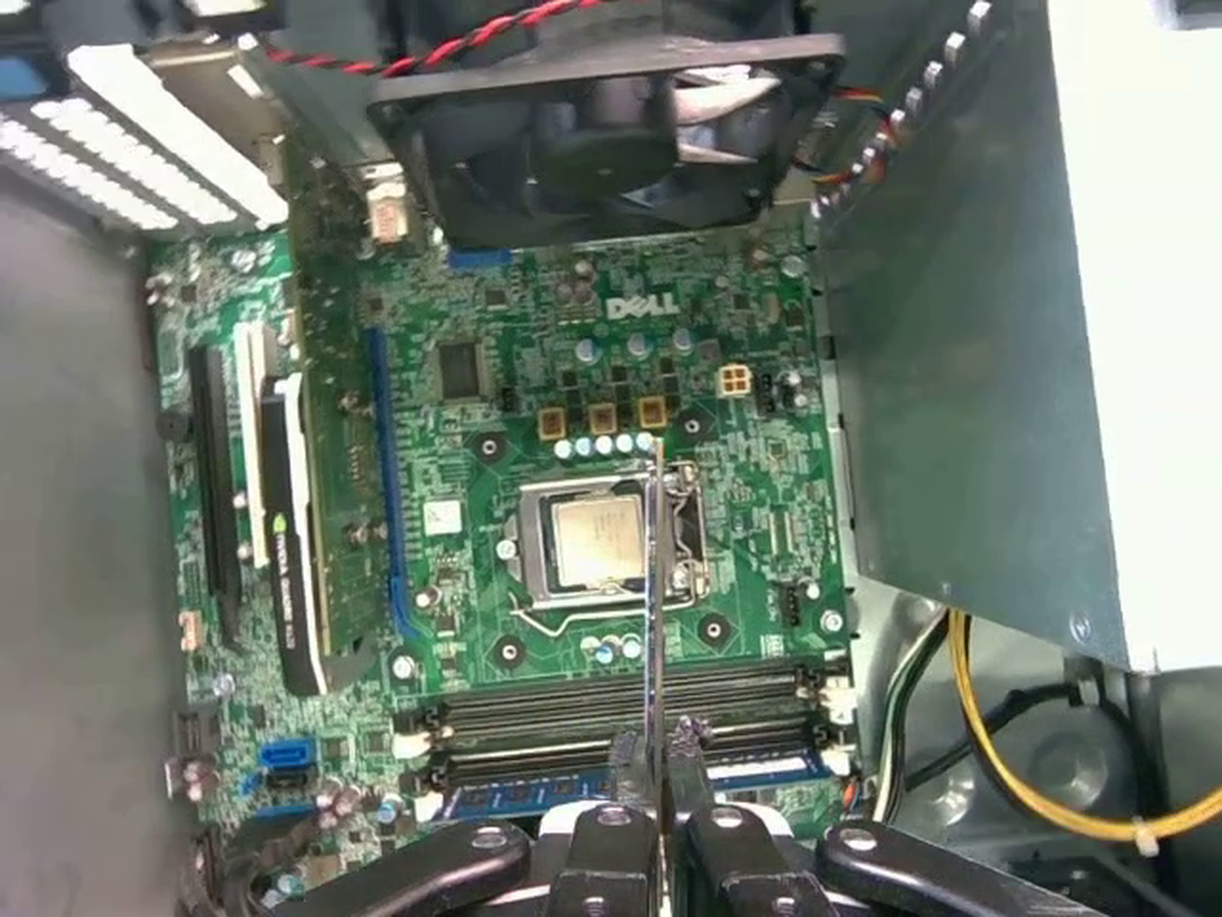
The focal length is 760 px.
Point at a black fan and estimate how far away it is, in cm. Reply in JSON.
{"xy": [634, 115], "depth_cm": 16.8}
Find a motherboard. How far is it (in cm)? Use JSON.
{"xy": [413, 428], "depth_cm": 28.0}
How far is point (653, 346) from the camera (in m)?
0.28
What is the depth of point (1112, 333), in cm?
14.0
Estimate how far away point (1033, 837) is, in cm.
28.4
